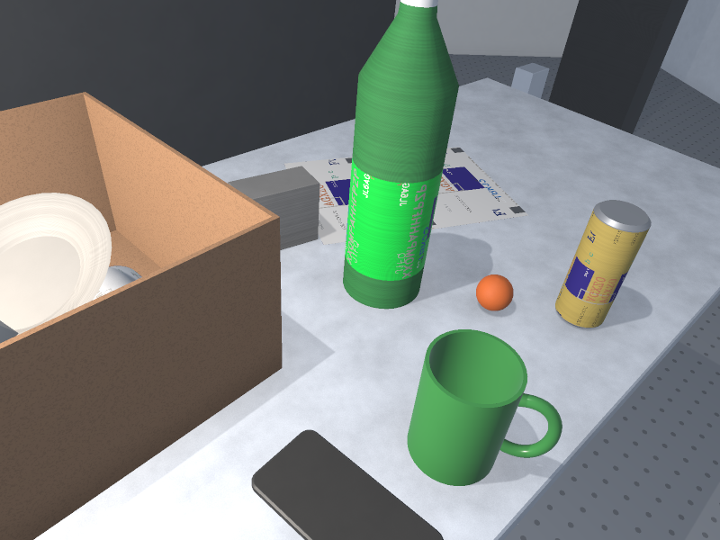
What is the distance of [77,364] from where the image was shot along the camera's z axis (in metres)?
0.34

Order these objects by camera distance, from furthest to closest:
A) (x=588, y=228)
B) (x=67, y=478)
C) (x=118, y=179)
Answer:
1. (x=118, y=179)
2. (x=588, y=228)
3. (x=67, y=478)

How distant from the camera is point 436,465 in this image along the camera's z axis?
428 millimetres

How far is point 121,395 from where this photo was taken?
377 millimetres

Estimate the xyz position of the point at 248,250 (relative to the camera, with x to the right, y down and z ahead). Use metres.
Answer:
(-0.082, -0.014, 0.403)

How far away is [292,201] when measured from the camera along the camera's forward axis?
0.62m

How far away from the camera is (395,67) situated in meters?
0.44

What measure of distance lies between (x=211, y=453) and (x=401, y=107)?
32.0cm

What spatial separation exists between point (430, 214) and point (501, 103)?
0.64 metres

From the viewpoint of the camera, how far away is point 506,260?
0.68 metres

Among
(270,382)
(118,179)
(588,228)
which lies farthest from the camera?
(118,179)

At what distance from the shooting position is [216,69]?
1072 mm

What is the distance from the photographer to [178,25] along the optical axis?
3.207 feet

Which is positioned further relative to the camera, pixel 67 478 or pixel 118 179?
pixel 118 179

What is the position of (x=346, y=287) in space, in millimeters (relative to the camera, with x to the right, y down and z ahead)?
(-14, 19, 605)

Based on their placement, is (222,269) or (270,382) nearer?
(222,269)

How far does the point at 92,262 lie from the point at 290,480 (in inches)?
8.69

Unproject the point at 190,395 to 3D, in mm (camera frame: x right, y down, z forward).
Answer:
(-134, 99, 434)

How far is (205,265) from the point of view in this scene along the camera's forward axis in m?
0.38

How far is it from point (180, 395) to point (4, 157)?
30.6 centimetres

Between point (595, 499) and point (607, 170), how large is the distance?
2.858 ft

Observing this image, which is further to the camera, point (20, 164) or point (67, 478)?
point (20, 164)

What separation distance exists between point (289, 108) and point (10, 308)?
36.90 inches
